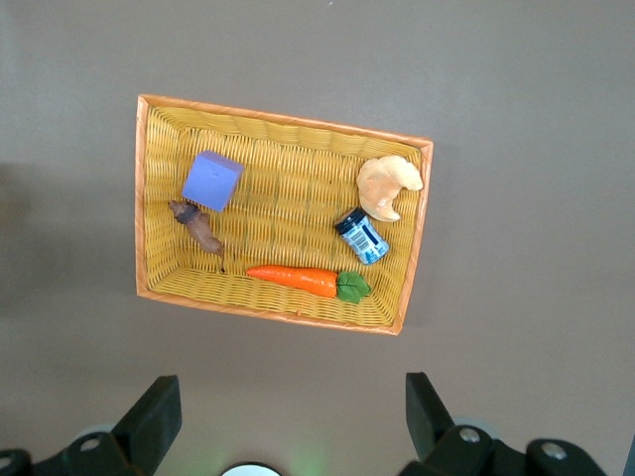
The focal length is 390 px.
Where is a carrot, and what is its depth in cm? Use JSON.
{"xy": [324, 283], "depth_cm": 57.8}
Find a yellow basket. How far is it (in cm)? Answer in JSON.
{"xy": [303, 163], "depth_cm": 56.9}
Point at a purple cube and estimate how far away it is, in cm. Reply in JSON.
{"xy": [214, 174], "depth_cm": 51.4}
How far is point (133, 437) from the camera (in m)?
0.113
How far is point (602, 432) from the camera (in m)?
0.664
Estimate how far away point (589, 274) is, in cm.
60.4
